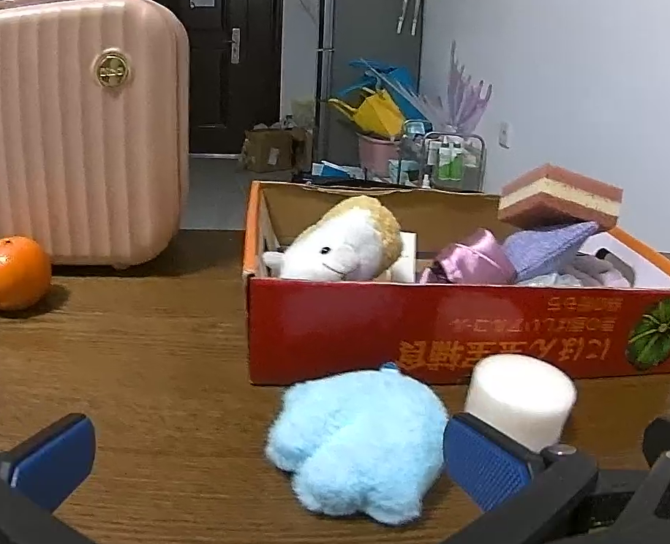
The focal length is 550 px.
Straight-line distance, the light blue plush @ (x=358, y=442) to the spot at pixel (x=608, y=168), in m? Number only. 1.240
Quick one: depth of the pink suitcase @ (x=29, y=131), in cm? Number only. 38.1
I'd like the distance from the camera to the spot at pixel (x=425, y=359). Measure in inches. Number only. 12.7
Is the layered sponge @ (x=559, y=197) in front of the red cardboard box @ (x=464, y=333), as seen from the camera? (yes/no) no
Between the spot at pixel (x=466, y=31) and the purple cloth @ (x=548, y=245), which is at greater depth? spot at pixel (x=466, y=31)
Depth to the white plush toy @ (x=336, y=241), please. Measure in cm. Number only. 34.4
